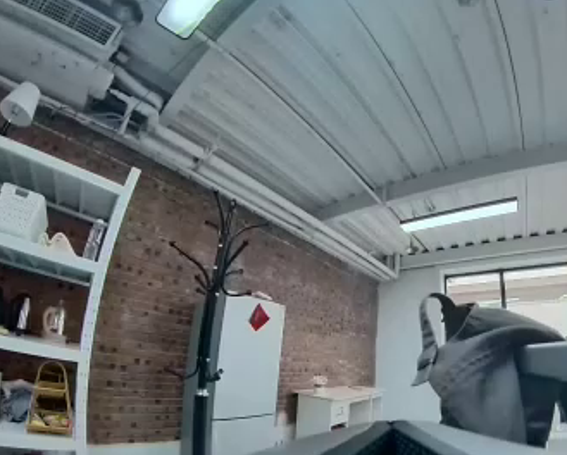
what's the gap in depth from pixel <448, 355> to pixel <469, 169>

Around 1.79 m.

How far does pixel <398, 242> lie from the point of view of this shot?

Around 3.65 m.

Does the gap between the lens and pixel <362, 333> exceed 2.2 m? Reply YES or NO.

YES.

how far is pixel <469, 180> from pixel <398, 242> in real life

Around 1.84 m.

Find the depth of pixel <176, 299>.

Around 2.07 m.

